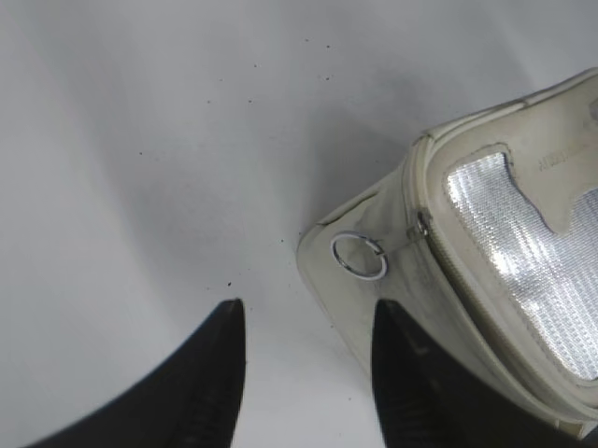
the zipper at column 439, row 265 distance to camera (cm) ... 18.5
pixel column 523, row 142 distance to camera (cm) ... 21.9
pixel column 488, row 213 depth (cm) ... 20.6
pixel column 174, row 210/pixel column 520, row 230 closer to camera ... pixel column 520, row 230
measured distance the zipper at column 439, row 265 to pixel column 174, row 210 (cm) ... 17.6
